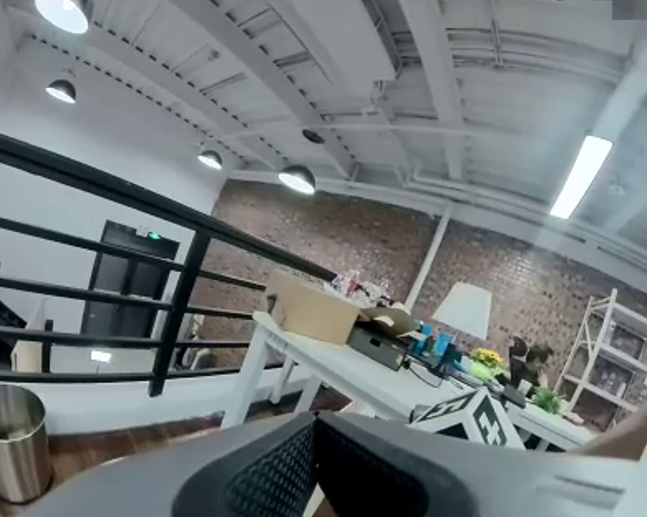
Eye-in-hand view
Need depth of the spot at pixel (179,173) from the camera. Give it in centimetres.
550.2

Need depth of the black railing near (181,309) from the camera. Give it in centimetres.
97.5

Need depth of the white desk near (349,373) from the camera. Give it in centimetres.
54.6

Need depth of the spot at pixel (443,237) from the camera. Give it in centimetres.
346.6

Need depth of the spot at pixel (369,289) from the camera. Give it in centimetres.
175.1

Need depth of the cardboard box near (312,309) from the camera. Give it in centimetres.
68.3

